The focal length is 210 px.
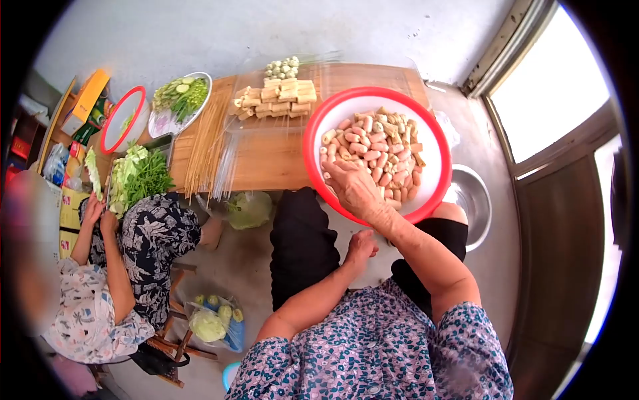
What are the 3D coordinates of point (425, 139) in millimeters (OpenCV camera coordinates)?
(318, -173, 514)

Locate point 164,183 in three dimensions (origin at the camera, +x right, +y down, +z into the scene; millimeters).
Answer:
(-489, -49, 532)

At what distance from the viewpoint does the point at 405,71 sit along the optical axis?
62.1 cm

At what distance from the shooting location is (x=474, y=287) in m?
0.23

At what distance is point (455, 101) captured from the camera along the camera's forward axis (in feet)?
3.08

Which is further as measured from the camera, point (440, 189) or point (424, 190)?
point (424, 190)

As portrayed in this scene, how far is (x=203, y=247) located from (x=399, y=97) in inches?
38.72

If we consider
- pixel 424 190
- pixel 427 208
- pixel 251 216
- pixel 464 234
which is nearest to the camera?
pixel 464 234

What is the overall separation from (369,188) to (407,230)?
0.313 ft

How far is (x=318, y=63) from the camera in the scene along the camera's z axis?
591mm

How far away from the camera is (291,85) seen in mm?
525

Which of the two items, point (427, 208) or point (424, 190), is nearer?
point (427, 208)

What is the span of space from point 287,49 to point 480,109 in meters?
1.24

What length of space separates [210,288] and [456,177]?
1229mm

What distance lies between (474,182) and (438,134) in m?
0.49

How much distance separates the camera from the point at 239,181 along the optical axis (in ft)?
1.90

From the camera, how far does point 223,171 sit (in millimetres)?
594

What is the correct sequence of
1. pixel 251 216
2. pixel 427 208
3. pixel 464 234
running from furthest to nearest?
pixel 251 216 > pixel 427 208 > pixel 464 234

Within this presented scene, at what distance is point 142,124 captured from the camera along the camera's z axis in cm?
62.3

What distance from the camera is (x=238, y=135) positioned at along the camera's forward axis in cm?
61.7

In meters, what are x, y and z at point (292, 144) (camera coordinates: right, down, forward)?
(-0.068, -0.163, 0.597)

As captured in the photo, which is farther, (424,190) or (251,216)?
(251,216)

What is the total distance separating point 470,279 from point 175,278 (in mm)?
1159
